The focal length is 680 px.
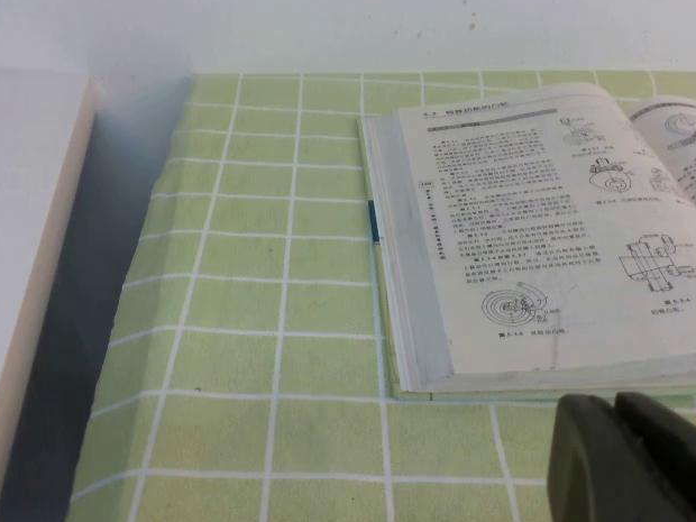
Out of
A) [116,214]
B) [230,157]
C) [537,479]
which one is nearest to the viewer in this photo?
[537,479]

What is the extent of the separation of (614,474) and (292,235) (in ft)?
1.06

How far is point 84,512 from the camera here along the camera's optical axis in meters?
0.26

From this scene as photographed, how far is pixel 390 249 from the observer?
0.39 m

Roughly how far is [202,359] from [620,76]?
44.2 centimetres

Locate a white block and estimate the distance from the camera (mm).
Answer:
(31, 240), 375 mm

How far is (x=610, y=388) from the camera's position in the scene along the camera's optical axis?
12.24 inches

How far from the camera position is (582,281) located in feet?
1.12

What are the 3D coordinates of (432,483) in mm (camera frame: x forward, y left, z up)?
(275, -34, -90)

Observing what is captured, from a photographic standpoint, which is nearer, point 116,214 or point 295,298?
point 295,298

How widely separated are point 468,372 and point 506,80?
328 millimetres

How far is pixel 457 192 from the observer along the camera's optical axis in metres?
0.41

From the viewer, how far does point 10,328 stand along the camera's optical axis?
0.33m

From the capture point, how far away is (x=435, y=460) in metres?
0.28

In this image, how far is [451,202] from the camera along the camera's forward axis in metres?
0.41

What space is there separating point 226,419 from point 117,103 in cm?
35.3

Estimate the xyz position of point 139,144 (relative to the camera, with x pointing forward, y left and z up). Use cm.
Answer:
(58.0, 17.7, 9.9)

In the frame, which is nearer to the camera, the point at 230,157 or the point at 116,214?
the point at 230,157
